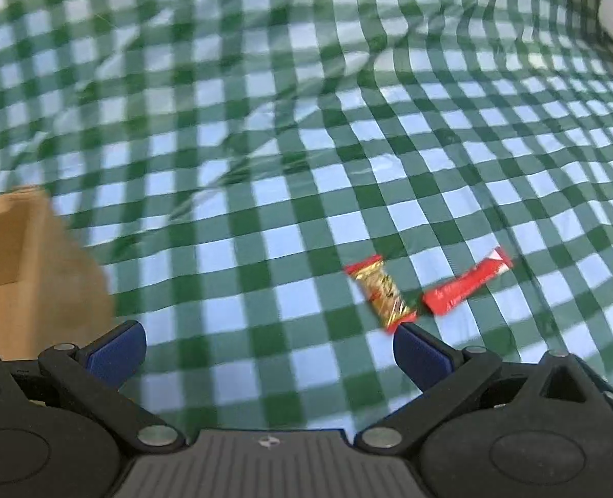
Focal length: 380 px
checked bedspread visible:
Y
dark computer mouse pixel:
Not found
